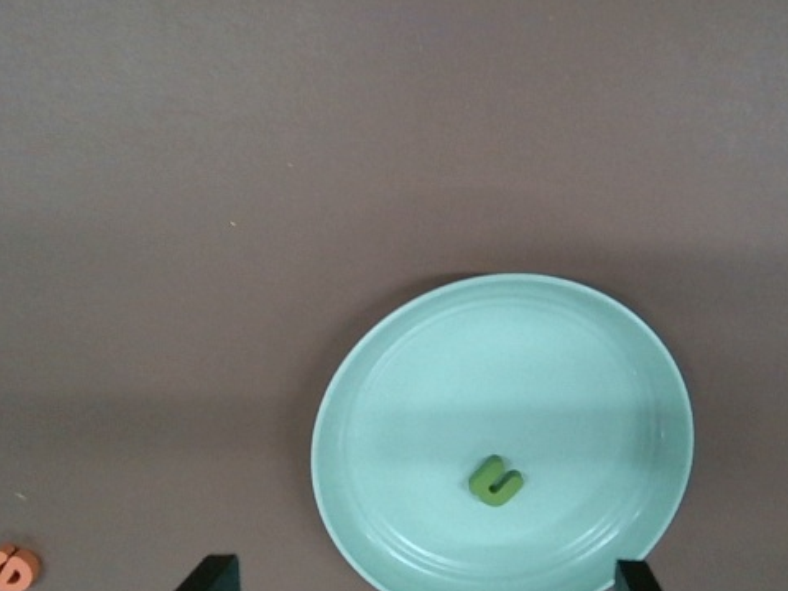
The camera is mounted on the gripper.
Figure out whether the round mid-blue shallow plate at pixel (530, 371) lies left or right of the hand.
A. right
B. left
A
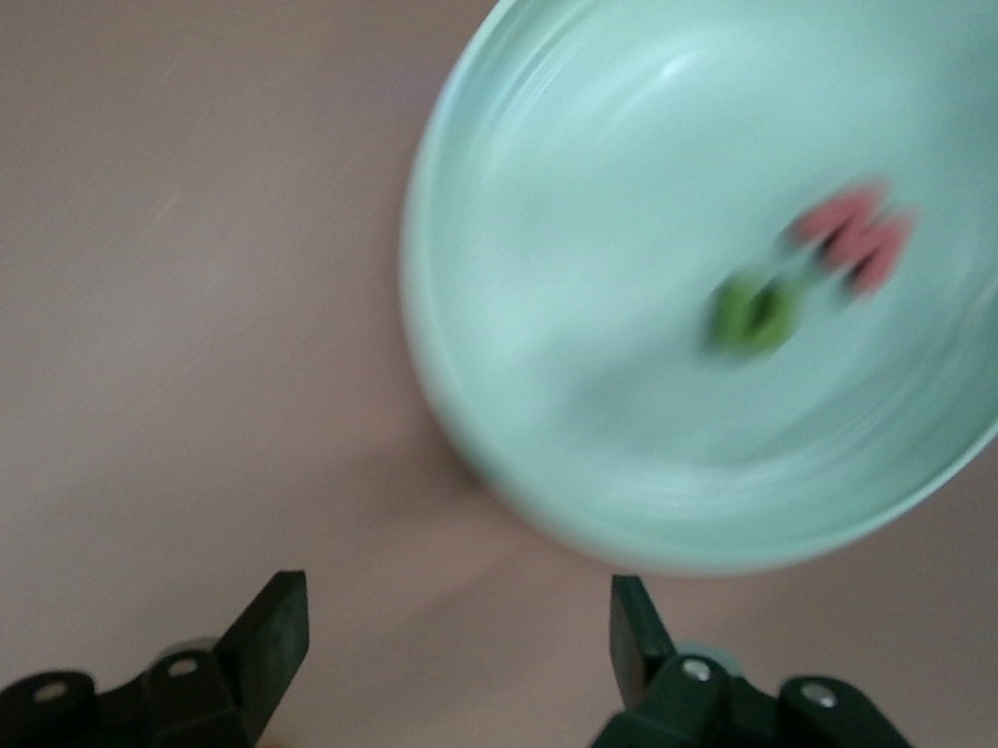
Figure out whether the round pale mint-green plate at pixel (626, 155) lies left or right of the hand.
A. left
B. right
B
